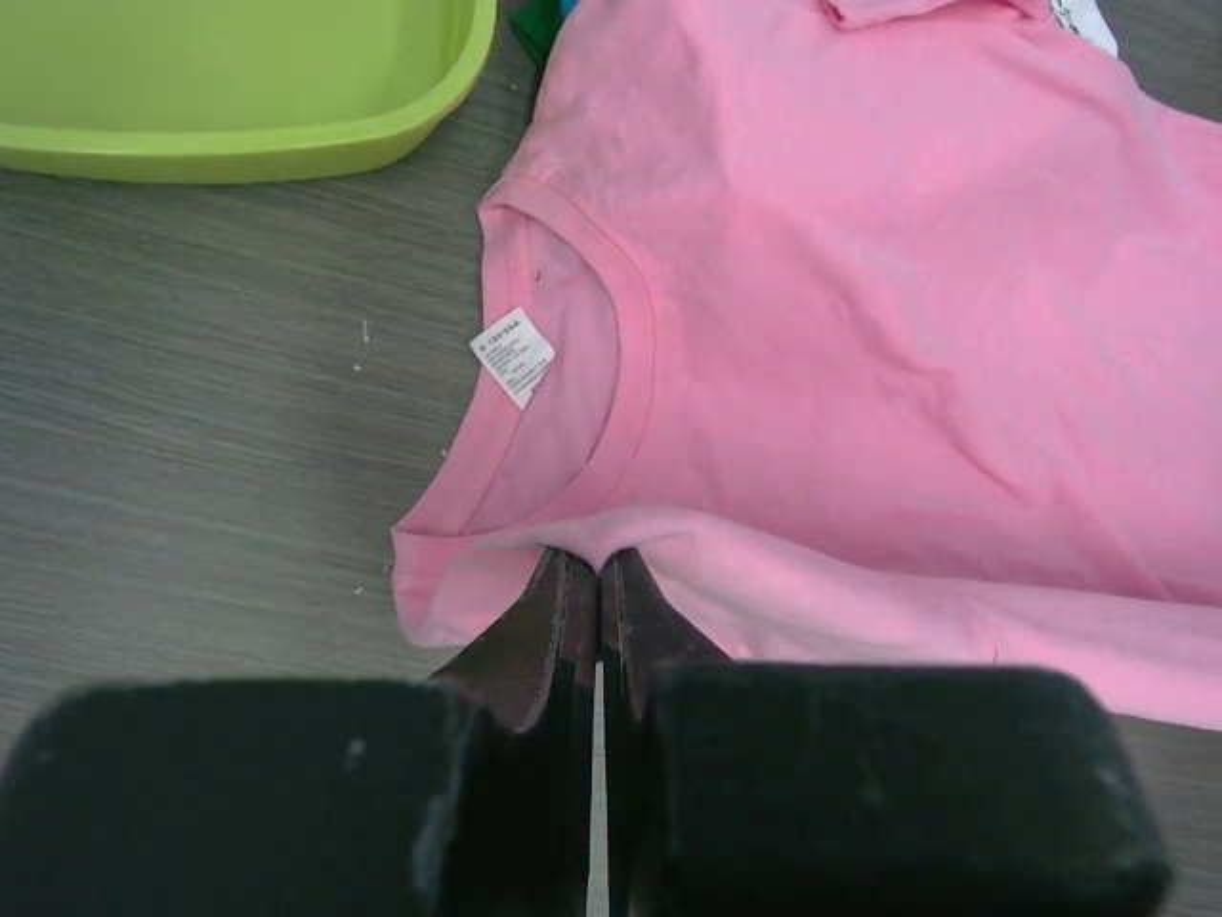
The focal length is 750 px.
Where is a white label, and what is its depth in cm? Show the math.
Location: (510, 348)
Edges: (493, 325), (539, 381)
Apparent span = √((539 - 493)² + (381 - 325)²) = 72 px
True span ≈ 3.4 cm
Depth = focal length × true span / apparent span = 750 × 3.4 / 72 = 35.4 cm
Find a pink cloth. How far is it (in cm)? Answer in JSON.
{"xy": [867, 266], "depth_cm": 36.0}
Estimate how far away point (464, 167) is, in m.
0.363
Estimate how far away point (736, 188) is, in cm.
31.2
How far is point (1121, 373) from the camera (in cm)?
43.4
